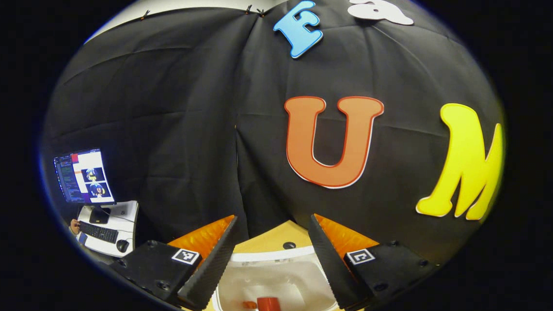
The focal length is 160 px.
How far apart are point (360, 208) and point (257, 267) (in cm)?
32.3

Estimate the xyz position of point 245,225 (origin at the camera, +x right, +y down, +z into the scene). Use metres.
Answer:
(-0.177, 0.453, 0.798)

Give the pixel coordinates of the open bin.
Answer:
[304,279]

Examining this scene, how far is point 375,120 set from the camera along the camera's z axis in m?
0.32

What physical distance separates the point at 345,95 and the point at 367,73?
0.10 m

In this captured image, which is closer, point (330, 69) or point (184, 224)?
point (330, 69)

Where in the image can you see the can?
[268,306]

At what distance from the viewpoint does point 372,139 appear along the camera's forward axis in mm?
328

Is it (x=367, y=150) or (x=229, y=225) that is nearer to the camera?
(x=229, y=225)

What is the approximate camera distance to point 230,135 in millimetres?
666

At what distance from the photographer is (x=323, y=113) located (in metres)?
0.42

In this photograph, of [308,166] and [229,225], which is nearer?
[229,225]

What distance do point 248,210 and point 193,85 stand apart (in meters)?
0.75

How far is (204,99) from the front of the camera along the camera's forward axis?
573 mm

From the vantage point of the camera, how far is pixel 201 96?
1.851 ft

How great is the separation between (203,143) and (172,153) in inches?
6.35

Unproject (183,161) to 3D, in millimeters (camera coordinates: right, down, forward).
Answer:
(-419, 29, 613)

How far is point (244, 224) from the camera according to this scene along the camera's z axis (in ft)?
2.61

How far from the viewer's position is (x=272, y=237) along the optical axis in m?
0.55
